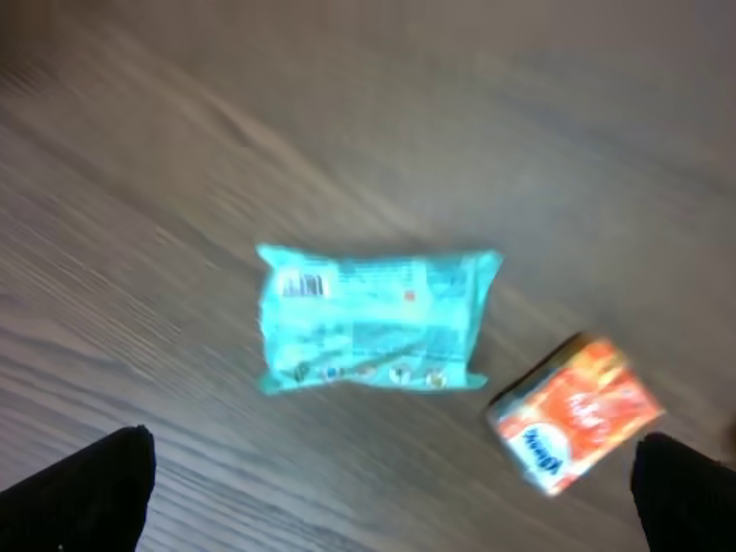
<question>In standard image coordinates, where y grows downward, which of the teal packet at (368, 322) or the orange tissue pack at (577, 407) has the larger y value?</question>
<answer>The orange tissue pack.</answer>
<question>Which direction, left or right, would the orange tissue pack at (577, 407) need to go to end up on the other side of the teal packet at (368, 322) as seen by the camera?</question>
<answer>Left.</answer>
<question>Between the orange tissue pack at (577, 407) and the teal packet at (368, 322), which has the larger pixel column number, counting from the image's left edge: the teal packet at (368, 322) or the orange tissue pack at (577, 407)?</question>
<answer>The orange tissue pack.</answer>
